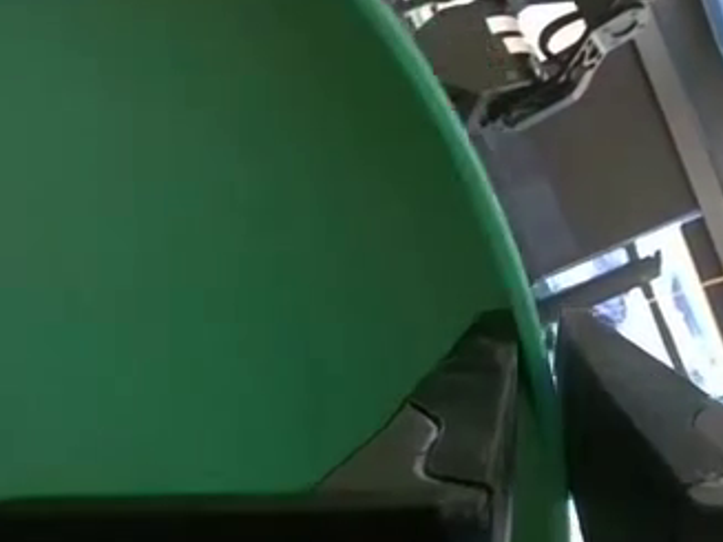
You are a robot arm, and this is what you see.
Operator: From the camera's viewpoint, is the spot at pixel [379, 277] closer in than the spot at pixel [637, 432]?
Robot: nope
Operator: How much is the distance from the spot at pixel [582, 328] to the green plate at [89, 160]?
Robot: approx. 9.8 cm
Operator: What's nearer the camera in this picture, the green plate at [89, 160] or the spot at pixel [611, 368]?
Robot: the spot at pixel [611, 368]
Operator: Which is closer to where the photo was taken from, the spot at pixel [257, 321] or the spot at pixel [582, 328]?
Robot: the spot at pixel [582, 328]
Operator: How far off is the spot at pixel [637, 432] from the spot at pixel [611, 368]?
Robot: approx. 1.5 cm
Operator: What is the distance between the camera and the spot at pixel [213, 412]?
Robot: approx. 15.3 cm
